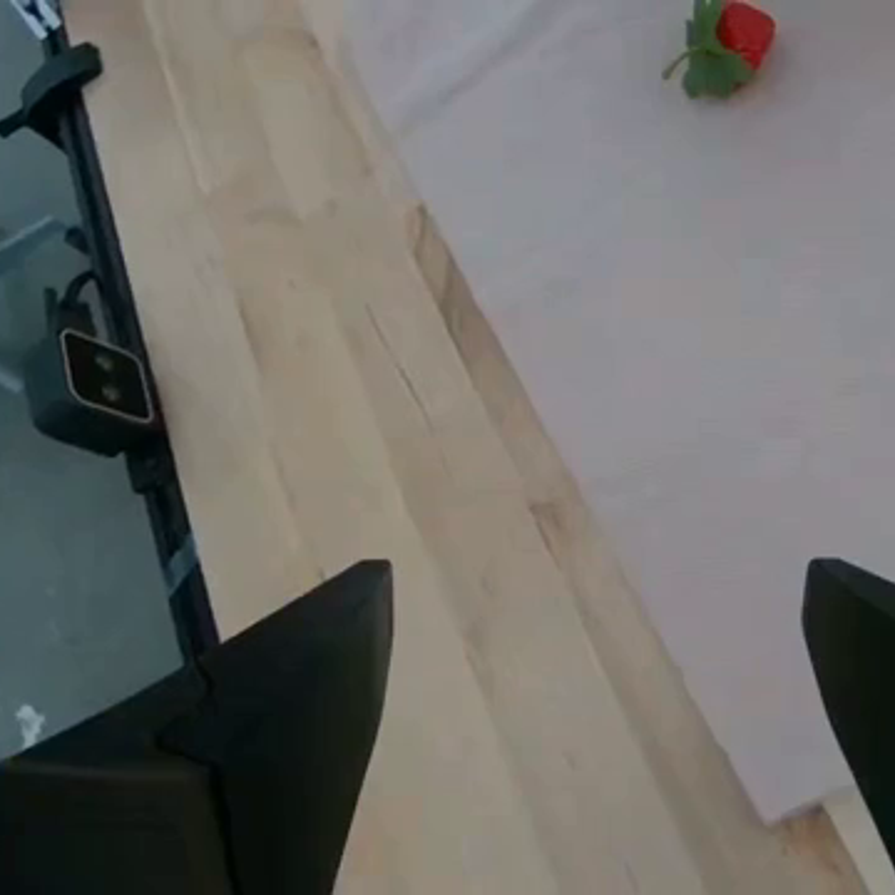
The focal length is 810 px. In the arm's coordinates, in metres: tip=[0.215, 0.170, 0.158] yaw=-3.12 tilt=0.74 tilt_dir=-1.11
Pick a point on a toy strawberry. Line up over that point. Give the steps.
Toy strawberry: at (724, 41)
Spot straight below the gripper: (761, 655)
Offset right in the picture ≈ 0.007 m, ignoring height (the point only appears left of the landing spot because of the viewpoint)
Offset up in the picture ≈ 0.232 m
Picture right, in the arm's axes = (cos(yaw), sin(yaw)) = (cos(-3.12), sin(-3.12)) = (-1.000, -0.022)
Picture up, in the arm's axes = (-sin(yaw), cos(yaw)) = (0.022, -1.000)
Move = offset right * picture right + offset up * picture up = 0.007 * (-1.000, -0.022) + 0.232 * (0.022, -1.000) = (-0.002, -0.232) m
Target = tip + move = (0.215, 0.170) + (-0.002, -0.232) = (0.213, -0.062) m
Distance to move = sqrt((-0.002)^2 + (-0.232)^2) = 0.232 m
Lined up to begin with (within 0.02 m)? 0.232 >= 0.02, so no
